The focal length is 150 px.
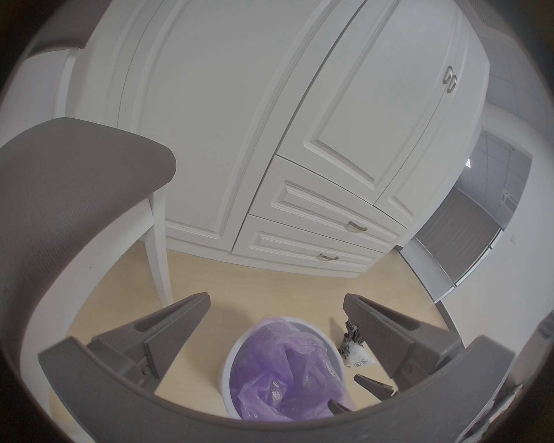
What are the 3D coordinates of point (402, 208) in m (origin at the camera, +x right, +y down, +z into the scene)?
(0.539, -0.059, 0.525)

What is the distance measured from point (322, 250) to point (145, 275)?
656mm

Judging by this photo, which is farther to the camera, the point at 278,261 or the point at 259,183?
the point at 278,261

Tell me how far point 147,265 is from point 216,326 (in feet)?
1.012

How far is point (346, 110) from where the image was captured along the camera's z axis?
0.284 meters

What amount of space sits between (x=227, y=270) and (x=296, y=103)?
0.571m

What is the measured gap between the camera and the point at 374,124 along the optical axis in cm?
30.7

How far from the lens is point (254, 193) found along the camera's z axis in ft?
1.284

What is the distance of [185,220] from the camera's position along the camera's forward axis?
1.340 feet

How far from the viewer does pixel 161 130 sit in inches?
9.82

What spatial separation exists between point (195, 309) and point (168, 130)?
367 mm

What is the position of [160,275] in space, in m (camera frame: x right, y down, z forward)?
(-0.223, 0.102, 0.233)

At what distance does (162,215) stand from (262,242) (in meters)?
0.360

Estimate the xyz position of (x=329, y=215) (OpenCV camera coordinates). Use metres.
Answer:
(0.173, -0.023, 0.477)

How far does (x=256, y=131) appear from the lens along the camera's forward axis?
0.969 feet

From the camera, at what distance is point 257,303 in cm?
49.4

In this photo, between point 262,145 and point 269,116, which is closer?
point 269,116

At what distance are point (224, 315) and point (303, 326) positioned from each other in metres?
0.275

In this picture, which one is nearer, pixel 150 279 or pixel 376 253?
pixel 150 279

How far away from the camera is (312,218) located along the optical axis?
18.77 inches

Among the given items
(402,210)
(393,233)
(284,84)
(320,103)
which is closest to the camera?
(284,84)

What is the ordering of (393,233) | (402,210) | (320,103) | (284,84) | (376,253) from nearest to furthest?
(284,84) < (320,103) < (402,210) < (393,233) < (376,253)

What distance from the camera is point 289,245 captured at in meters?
0.540
